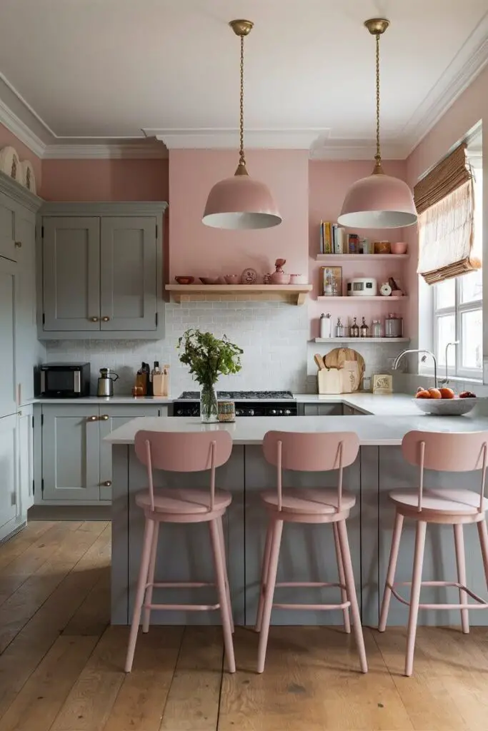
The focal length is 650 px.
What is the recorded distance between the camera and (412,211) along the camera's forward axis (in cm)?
289

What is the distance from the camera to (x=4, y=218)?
14.5 ft

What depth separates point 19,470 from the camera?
468 cm

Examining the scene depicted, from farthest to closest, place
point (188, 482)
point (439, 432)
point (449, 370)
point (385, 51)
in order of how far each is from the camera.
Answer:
point (449, 370), point (385, 51), point (188, 482), point (439, 432)

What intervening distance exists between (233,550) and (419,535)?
0.85 metres

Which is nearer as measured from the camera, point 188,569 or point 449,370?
point 188,569

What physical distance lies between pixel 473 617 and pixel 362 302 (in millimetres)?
3142

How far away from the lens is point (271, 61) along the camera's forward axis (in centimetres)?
392

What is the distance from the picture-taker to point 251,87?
14.1 feet

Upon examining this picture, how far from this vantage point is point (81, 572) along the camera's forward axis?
373cm

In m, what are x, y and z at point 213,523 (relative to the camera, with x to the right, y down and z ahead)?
(-0.12, 0.64, 2.64)

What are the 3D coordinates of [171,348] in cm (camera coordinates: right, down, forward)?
(-61, -15, 554)

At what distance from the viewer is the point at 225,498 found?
2.70m

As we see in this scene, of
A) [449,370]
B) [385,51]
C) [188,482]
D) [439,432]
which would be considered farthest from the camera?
[449,370]

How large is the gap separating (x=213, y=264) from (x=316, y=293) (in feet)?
3.13

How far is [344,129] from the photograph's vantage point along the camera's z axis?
16.8 feet

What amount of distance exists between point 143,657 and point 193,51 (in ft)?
10.5

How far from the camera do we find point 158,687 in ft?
8.04

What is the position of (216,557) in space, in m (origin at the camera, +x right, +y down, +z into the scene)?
(-0.11, 0.78, 2.67)

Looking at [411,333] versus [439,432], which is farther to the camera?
[411,333]

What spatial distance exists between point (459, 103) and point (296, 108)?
44.6 inches

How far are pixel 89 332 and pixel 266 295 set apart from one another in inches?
58.0

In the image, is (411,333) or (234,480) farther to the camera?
(411,333)
